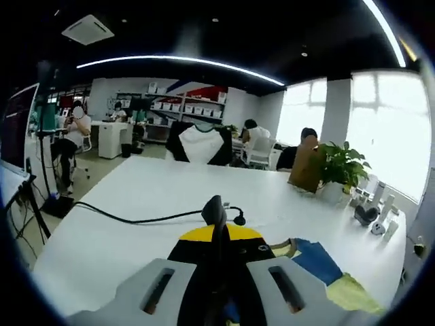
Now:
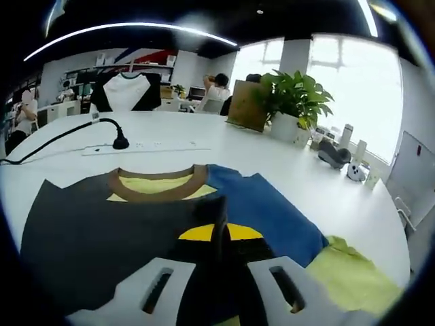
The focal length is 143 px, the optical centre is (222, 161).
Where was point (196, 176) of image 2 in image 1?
[292, 245]
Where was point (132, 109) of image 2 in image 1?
[208, 162]
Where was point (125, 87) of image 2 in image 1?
[200, 139]
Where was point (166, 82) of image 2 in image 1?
[218, 118]
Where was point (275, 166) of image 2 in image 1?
[325, 233]
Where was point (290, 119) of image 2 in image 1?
[338, 186]
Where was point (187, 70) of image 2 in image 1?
[238, 108]
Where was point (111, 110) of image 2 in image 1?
[188, 160]
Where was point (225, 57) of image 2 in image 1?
[273, 96]
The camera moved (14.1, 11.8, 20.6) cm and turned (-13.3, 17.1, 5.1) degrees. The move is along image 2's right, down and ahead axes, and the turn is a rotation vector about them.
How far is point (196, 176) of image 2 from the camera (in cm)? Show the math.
Match in image 1: (292, 245)
Lens distortion: too large to triangulate
Depth by eye ~ 19.7 cm
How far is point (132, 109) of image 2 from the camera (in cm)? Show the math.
Match in image 1: (208, 162)
Lens distortion: too large to triangulate
Depth by eye ~ 69.5 cm
